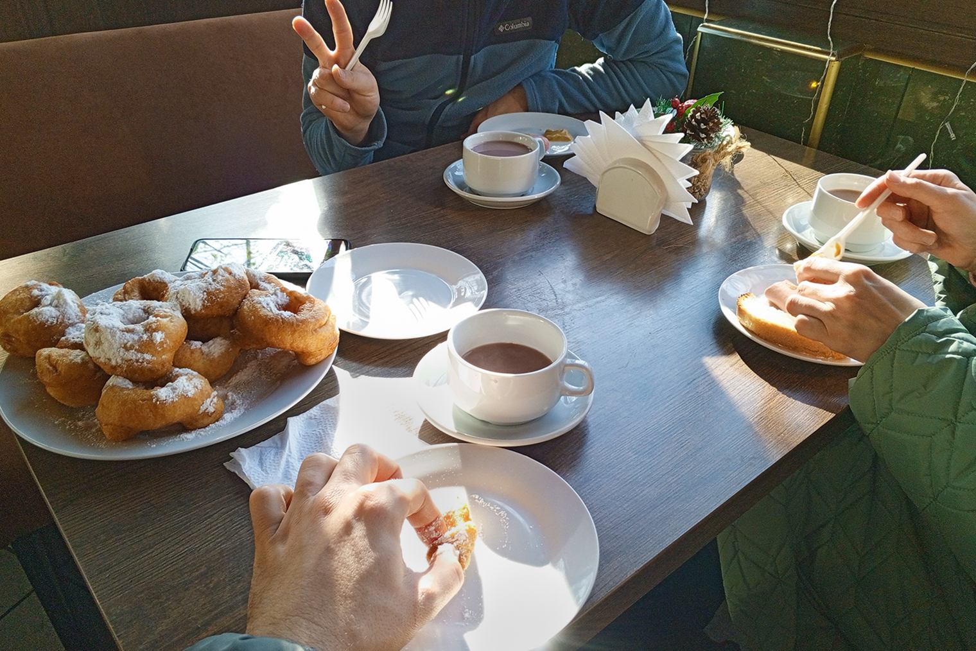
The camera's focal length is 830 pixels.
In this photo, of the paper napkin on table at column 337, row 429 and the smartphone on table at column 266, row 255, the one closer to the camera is the paper napkin on table.
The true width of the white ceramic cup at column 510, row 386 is 8.8 cm.
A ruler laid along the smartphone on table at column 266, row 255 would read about 16.6 cm.
